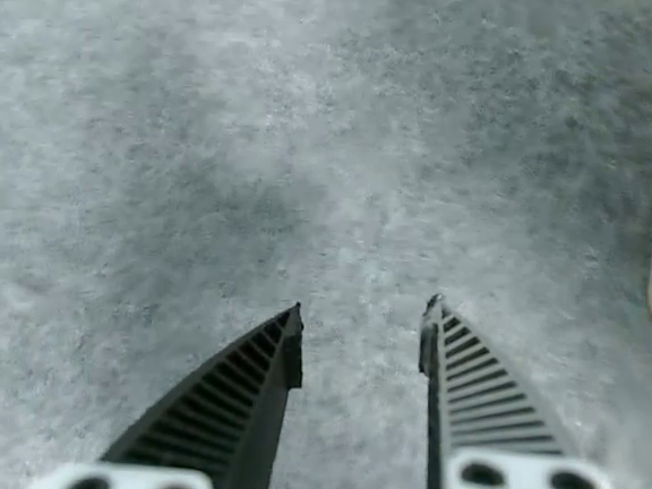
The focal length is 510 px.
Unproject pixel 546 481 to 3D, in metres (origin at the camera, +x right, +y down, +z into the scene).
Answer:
(0.031, 0.034, 0.073)

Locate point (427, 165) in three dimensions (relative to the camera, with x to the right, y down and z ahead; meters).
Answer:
(0.043, -0.033, 0.215)

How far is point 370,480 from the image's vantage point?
202 mm

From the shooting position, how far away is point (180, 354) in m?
0.230

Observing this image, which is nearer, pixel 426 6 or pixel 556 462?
pixel 556 462

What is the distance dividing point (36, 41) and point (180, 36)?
87mm

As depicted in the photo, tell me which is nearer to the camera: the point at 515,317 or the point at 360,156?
the point at 515,317

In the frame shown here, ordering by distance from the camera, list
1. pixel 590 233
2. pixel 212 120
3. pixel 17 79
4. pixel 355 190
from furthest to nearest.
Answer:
pixel 17 79 > pixel 212 120 > pixel 355 190 > pixel 590 233

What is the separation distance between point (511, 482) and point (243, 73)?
8.47 inches

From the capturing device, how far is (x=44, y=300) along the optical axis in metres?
0.251

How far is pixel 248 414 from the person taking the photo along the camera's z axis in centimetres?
9.6

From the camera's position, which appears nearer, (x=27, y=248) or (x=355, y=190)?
(x=355, y=190)

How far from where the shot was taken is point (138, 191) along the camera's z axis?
24.8cm

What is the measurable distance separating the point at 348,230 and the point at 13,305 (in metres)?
0.173

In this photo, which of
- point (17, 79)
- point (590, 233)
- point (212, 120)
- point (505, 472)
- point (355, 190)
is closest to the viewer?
point (505, 472)

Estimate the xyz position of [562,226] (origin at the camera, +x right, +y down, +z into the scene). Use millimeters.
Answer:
(91, -7, 198)

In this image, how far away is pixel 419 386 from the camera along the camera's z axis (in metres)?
0.203

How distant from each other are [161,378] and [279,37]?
0.166 meters

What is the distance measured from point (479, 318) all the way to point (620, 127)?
0.092m

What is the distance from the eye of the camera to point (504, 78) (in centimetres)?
21.2

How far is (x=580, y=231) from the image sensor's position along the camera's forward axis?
0.197 m

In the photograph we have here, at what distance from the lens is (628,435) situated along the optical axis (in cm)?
18.3
